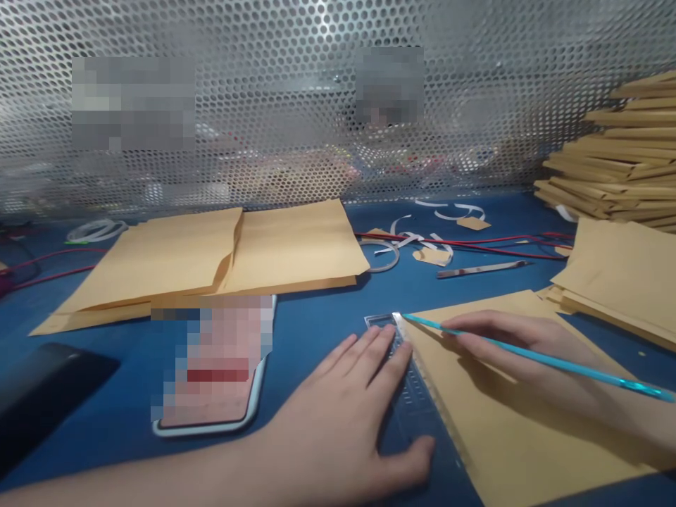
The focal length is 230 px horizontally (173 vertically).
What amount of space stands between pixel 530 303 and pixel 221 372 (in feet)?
1.183

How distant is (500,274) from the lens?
297 mm

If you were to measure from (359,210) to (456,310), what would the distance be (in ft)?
1.024

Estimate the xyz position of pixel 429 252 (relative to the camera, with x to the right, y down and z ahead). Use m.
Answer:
(0.143, -0.002, 0.350)

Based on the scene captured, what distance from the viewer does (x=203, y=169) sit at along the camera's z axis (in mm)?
576

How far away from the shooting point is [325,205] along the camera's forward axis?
0.464 m

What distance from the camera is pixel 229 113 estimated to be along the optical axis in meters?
0.538

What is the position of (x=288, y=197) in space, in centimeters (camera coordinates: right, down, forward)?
(-10.9, -16.5, 50.5)

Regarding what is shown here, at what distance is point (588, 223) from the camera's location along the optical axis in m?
0.318

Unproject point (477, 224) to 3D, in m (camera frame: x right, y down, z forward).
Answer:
(0.247, -0.069, 0.395)

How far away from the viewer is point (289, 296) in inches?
11.97

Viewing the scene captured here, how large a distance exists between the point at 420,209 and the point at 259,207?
13.52 inches

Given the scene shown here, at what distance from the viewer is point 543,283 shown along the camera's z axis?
278 millimetres

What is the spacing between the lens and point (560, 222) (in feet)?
1.214

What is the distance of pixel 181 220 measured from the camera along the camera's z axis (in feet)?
1.495
